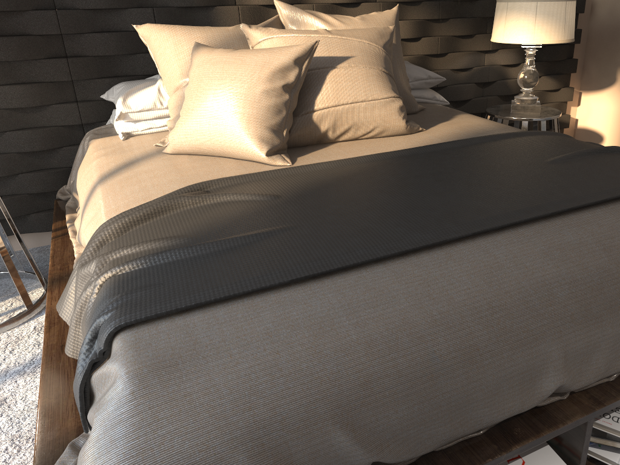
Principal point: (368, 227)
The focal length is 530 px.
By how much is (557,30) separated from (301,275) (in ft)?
7.87

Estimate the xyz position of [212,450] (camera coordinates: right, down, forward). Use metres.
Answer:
(-0.25, 0.36, 0.85)

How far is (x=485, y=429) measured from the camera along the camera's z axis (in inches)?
44.6

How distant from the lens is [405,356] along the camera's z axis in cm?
100

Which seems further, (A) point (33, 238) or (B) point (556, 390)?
(A) point (33, 238)

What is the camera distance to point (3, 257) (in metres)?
1.99

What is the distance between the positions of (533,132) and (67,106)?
2069 mm

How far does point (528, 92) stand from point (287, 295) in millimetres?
2551

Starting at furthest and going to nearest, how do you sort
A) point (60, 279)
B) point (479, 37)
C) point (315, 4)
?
point (479, 37)
point (315, 4)
point (60, 279)

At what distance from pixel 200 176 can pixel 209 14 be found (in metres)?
1.31

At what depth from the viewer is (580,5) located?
11.9ft

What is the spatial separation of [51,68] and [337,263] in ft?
6.56

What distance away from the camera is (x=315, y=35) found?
6.65 feet

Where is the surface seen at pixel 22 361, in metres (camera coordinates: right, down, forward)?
(-1.19, 0.46, 1.83)

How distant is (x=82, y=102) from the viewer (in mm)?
2488

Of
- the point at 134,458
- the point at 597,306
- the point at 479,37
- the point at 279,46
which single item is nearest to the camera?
the point at 134,458

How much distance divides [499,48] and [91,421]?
3250 millimetres

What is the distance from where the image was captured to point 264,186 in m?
1.52

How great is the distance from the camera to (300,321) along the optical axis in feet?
3.29

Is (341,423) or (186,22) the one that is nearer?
(341,423)

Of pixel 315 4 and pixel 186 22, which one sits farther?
pixel 315 4

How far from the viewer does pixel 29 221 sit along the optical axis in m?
2.56

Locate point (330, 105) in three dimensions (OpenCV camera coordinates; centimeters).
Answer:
(-14, -44, 192)
